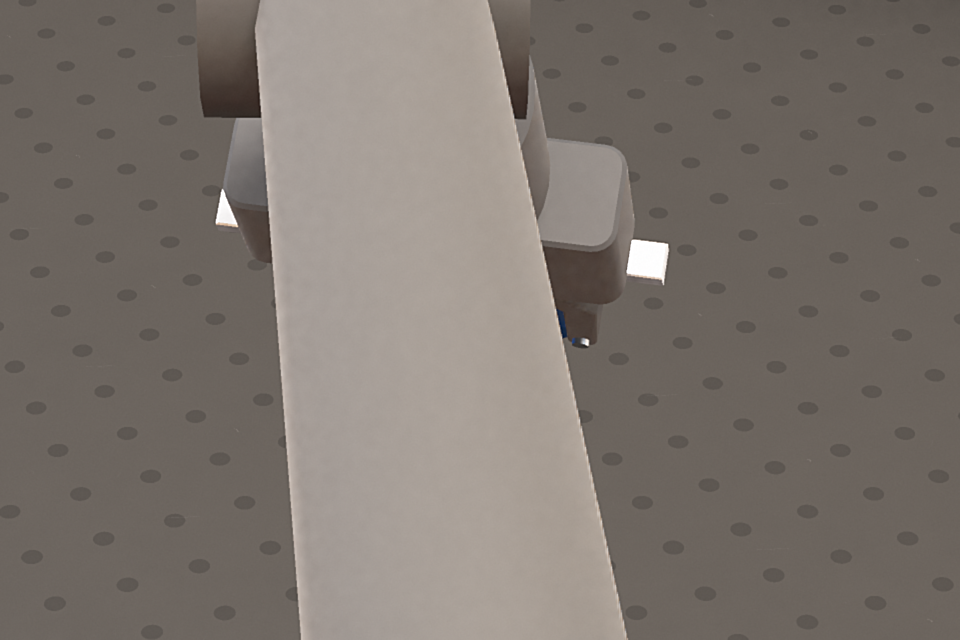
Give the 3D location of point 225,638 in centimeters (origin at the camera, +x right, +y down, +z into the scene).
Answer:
(-16.5, 20.6, 251.7)

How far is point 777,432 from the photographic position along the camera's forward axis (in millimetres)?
2691

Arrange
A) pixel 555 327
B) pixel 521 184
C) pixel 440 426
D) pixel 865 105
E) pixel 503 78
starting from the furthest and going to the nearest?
1. pixel 865 105
2. pixel 503 78
3. pixel 521 184
4. pixel 555 327
5. pixel 440 426

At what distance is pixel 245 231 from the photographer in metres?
0.966

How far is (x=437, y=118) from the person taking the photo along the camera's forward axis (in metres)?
0.697

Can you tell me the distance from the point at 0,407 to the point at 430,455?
214.3 cm

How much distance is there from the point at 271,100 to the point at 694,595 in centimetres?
183.6

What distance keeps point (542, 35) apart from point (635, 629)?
0.702 meters

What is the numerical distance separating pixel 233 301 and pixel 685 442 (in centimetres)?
35.5

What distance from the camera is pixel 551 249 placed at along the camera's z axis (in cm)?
94.0

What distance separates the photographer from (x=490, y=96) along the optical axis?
0.725m

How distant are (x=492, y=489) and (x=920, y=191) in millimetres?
2371

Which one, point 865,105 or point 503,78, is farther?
point 865,105

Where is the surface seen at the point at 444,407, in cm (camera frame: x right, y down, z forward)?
(-0.5, 1.3, 59.9)

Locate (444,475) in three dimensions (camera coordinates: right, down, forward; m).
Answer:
(-0.005, 0.023, 0.580)

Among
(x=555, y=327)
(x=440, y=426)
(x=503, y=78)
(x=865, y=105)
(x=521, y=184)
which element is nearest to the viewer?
(x=440, y=426)

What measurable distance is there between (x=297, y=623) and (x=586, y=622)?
198.7cm

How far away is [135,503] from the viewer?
8.606 feet

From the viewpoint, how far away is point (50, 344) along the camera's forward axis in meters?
2.760

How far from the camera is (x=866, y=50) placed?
10.079 ft

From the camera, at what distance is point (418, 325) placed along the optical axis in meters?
0.624

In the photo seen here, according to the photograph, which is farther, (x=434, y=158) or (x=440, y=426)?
(x=434, y=158)

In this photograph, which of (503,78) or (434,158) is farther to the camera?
(503,78)
